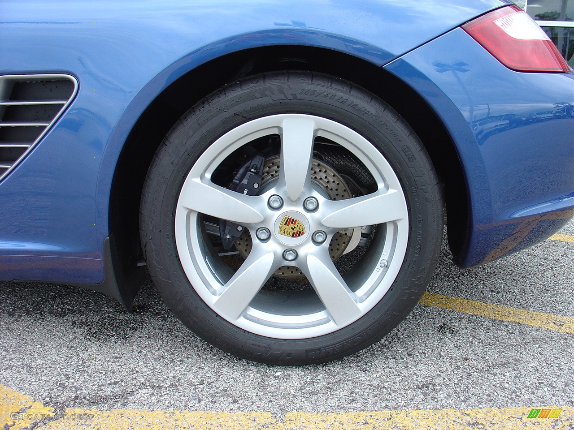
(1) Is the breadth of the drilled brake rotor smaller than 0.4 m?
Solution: Yes.
